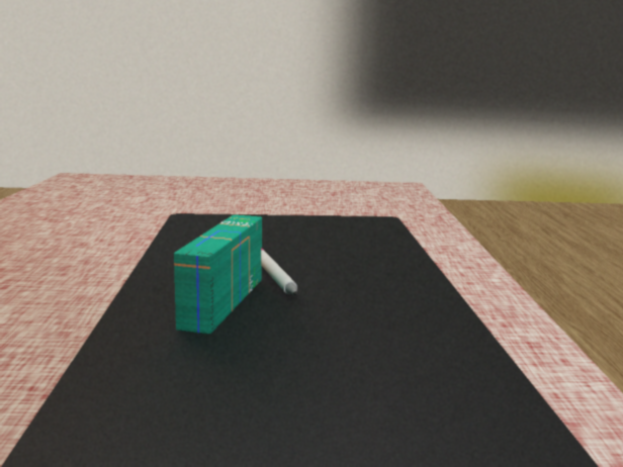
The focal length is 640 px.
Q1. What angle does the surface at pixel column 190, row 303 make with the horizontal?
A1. 90°

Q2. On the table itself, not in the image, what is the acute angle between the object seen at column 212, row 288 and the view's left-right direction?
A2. 77°

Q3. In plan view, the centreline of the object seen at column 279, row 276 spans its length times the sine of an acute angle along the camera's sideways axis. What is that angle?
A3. 20°

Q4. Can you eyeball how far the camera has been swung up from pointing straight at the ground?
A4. 75°

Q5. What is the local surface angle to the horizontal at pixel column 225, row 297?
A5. 90°

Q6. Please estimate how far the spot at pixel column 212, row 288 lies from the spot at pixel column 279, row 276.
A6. 9.4 cm

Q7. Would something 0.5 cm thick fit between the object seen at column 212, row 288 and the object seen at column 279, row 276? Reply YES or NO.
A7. YES

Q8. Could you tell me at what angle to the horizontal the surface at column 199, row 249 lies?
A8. 1°

